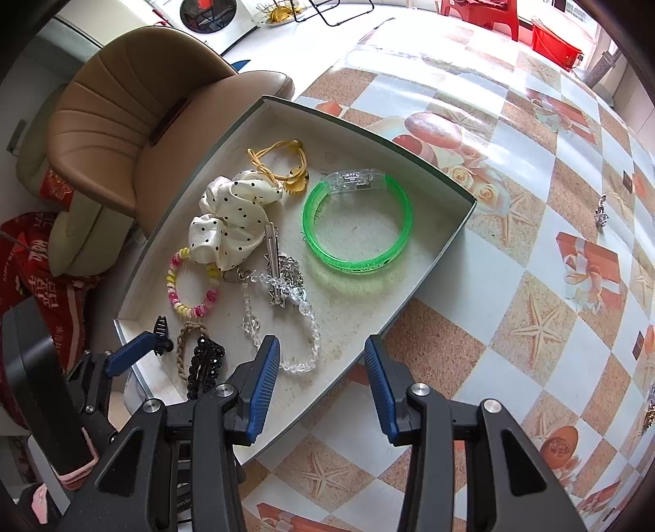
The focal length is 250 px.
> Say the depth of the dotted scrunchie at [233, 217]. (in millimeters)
171 millimeters.
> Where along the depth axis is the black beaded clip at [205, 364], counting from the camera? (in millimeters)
186 millimeters.
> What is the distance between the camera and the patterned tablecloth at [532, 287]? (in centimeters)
13.5 centimeters.
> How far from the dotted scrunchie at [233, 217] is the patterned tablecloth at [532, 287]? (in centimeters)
22.6 centimeters.
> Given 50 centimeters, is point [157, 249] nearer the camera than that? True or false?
True.
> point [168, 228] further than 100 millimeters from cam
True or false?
True.
